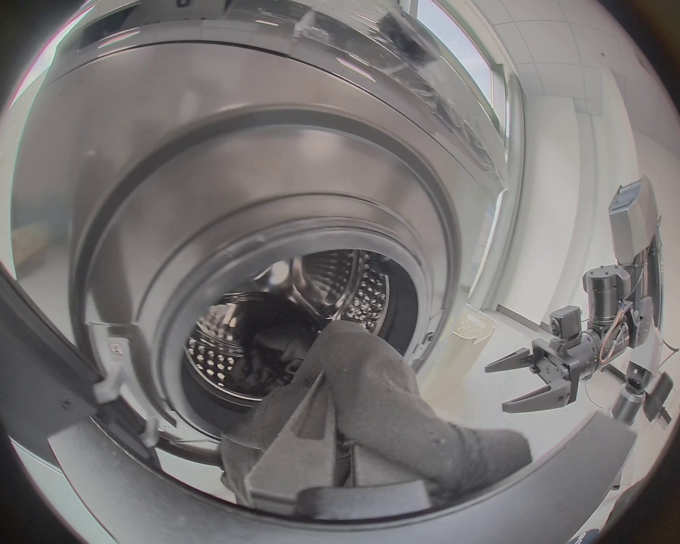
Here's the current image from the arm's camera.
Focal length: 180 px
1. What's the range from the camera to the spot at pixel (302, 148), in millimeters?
94 millimeters.
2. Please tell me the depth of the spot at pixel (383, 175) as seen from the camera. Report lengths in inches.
5.0 inches.
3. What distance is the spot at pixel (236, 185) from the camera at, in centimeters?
8.6 centimeters.
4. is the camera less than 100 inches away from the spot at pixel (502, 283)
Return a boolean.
True
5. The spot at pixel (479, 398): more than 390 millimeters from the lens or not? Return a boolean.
True
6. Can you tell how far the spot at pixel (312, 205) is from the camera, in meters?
0.114 meters.
